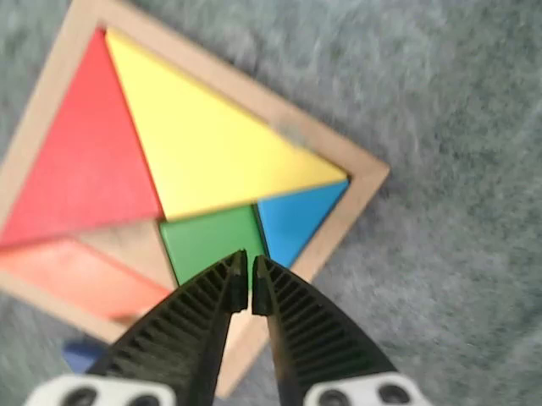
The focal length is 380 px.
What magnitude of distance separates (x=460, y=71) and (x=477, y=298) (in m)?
0.093

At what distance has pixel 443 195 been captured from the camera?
152 millimetres

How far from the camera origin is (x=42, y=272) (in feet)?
0.535

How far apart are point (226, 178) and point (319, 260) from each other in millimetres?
51

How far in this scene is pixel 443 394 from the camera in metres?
0.177

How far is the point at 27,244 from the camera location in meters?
0.159

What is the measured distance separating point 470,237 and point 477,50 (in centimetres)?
7.1

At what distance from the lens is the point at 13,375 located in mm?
185

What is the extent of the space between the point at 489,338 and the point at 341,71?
0.131 meters

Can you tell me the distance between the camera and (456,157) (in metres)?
0.147

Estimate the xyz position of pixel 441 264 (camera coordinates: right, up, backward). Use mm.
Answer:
(72, -27, -160)

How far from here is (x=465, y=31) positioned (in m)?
0.135

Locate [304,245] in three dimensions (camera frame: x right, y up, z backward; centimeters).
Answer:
(1.5, -1.9, -15.6)

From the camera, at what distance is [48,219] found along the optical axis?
154 millimetres

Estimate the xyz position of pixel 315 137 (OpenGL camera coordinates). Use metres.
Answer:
(0.018, 0.023, -0.142)

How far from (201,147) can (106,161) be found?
0.037 m

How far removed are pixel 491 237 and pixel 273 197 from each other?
8.9 centimetres

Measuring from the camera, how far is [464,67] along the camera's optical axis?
138 millimetres
